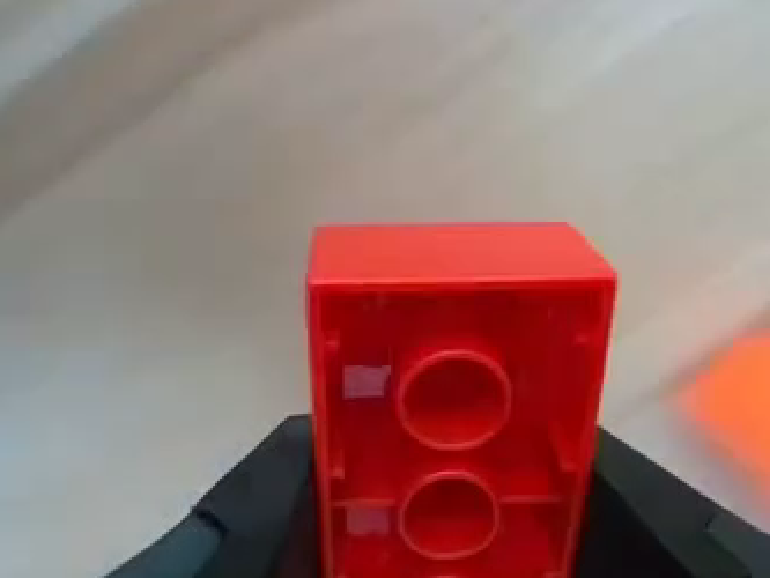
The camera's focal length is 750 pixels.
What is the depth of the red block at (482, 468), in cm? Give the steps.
Physical span ≈ 3.1 cm
Edges: (317, 468), (590, 468)
Span in pixels = 590 − 317 = 273 px
Distance = focal length × physical span ÷ span in pixels = 750 × 3.1 ÷ 273 = 8.5 cm
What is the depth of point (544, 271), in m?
0.08
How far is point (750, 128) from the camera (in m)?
0.13
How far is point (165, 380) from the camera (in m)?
0.13
